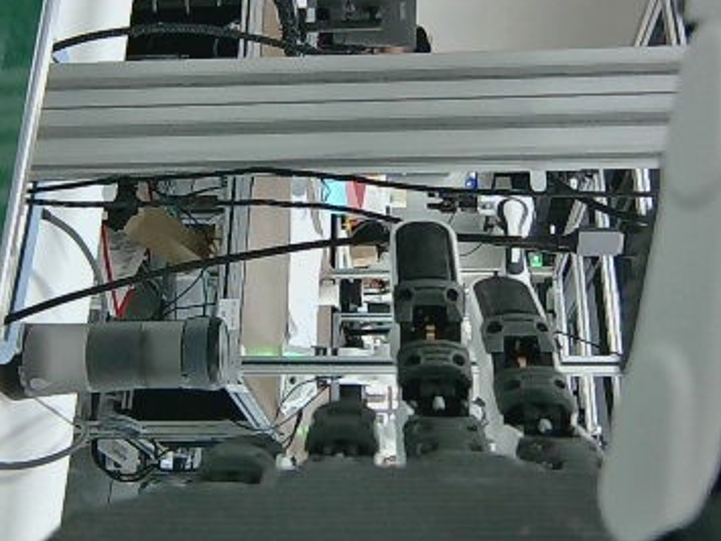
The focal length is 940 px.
Between the spot at (707, 474) and the spot at (9, 265), which is nearer the lens?
spot at (707, 474)

Give me the range from the camera to the spot at (218, 76). In inches, please. No need to be exact. Digits only.
20

Guess how far the spot at (309, 497) is from the lens. In inches, please. No need to be exact. Digits only.
4

